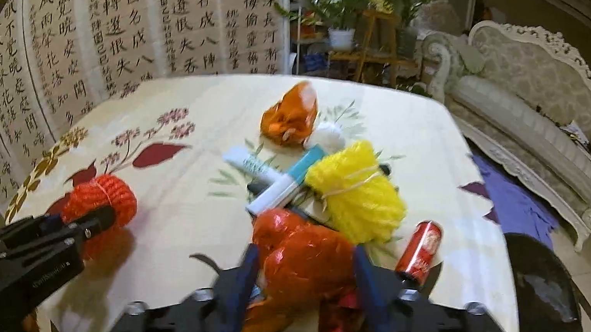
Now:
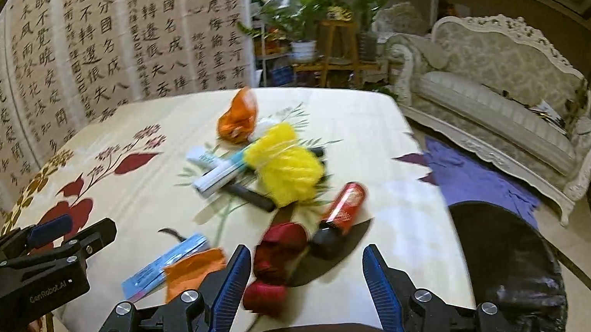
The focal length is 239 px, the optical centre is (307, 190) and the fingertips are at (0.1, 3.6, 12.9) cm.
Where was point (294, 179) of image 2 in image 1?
[378, 221]
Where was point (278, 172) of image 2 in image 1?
[356, 208]
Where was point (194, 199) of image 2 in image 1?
[235, 217]
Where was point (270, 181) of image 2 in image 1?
[342, 213]
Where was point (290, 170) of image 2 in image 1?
[374, 208]
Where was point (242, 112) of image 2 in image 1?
[298, 111]
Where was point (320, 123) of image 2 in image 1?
[379, 131]
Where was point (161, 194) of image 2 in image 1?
[192, 203]
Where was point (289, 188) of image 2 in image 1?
[366, 227]
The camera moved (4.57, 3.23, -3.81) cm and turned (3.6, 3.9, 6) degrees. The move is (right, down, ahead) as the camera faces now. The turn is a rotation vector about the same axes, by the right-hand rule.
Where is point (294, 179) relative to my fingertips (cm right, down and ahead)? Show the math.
Match in image 1: (378, 221)
Lens distortion: small
With the camera's turn undone = (378, 221) rotated by (-3.6, -3.9, -6) degrees = (365, 229)
Parallax in x = 365 - 294 = 71 px
Pixels from centre = 365 - 307 = 58 px
Depth = (focal length * move right - pixels from centre * move ahead) / parallax = (239 * 4.57 - 58 * (-3.81)) / 71 = (1092.23 - (-220.98)) / 71 = 1313.21 / 71 = 18.5 cm
Right of the camera = (x - centre x) * depth / focal length = (294 - 307) * 18.5 / 239 = -1.0 cm
Down from the camera = (y - centre y) * depth / focal length = (179 - 190) * 18.5 / 239 = -0.9 cm
Offset = (right, down, depth) - fingertips = (-1.0, -0.9, 18.5) - (0.1, 3.6, 12.9) = (-1.1, -4.5, 5.6) cm
Between the fingers? no
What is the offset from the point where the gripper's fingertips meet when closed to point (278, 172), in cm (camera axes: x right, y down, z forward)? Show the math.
Match in image 1: (356, 208)
Lens distortion: small
With the camera's turn undone = (356, 208) rotated by (-3.6, -3.9, -6) degrees = (342, 219)
Parallax in x = 342 - 278 = 64 px
Pixels from centre = 342 - 307 = 35 px
Depth = (focal length * move right - pixels from centre * move ahead) / parallax = (239 * 4.57 - 35 * (-3.81)) / 64 = (1092.23 - (-133.35)) / 64 = 1225.58 / 64 = 19.1 cm
Right of the camera = (x - centre x) * depth / focal length = (278 - 307) * 19.1 / 239 = -2.3 cm
Down from the camera = (y - centre y) * depth / focal length = (172 - 190) * 19.1 / 239 = -1.4 cm
Offset = (right, down, depth) - fingertips = (-2.3, -1.4, 19.1) - (0.1, 3.6, 12.9) = (-2.4, -5.0, 6.2) cm
Between the fingers? no
